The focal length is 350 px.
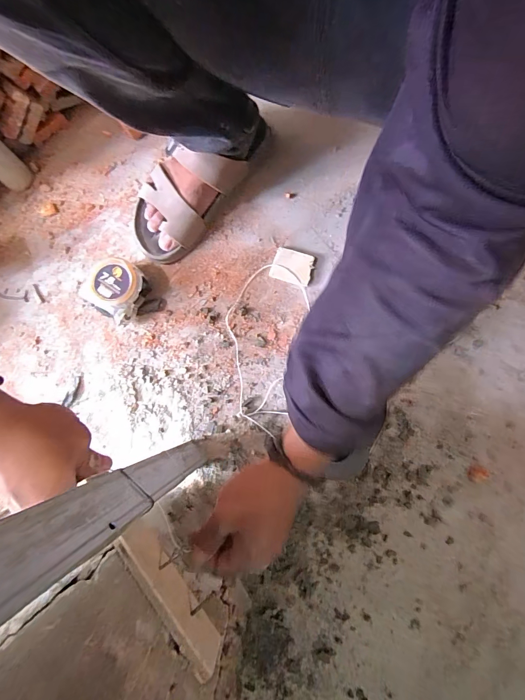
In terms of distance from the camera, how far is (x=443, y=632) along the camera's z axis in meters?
0.415

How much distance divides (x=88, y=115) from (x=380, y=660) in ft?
2.816

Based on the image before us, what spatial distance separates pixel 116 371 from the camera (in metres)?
0.477

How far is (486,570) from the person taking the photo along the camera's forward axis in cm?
42.4

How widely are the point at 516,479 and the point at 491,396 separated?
10.5 centimetres

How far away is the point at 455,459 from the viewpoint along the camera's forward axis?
441 millimetres

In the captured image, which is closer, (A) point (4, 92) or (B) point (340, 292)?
(B) point (340, 292)

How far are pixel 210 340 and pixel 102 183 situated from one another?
0.296 m

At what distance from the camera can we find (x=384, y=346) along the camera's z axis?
222mm

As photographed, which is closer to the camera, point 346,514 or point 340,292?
point 340,292

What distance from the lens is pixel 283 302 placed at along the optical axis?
48.3cm

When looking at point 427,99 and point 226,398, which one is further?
point 226,398

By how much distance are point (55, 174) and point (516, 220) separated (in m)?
0.598

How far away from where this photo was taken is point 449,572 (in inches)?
16.72

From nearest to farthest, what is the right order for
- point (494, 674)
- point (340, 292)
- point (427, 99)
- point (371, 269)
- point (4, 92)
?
point (427, 99) → point (371, 269) → point (340, 292) → point (494, 674) → point (4, 92)

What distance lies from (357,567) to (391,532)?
6.0cm

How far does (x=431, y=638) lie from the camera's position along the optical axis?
414 millimetres

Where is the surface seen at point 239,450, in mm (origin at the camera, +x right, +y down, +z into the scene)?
(-30, 132, 451)

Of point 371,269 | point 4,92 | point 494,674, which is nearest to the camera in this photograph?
point 371,269

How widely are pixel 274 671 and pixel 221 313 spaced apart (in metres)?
0.446

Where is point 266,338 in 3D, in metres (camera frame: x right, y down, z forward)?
(0.006, -0.016, 0.476)

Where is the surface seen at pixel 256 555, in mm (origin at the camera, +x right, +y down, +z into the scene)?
(-4, 162, 272)

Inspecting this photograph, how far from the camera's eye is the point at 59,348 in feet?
1.589
